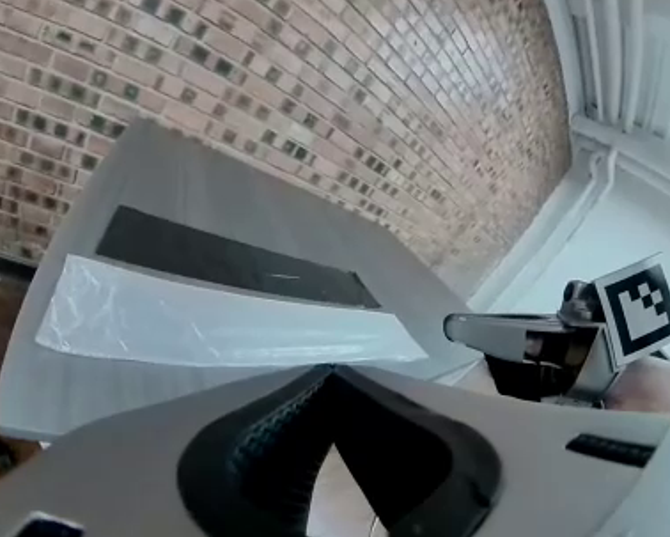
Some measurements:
depth of the sheet @ (215, 323)
About 0.253 meters.
Looking at this photo, what's the depth of pixel (374, 318)?
About 0.452 meters.
Next: pixel (403, 156) or pixel (513, 140), which is closer to the camera?
Pixel (403, 156).
Between pixel (210, 284) and pixel (497, 220), which is at greater depth?
Pixel (497, 220).
how far away is pixel (210, 266) from the camera in this shot
About 0.310 meters.
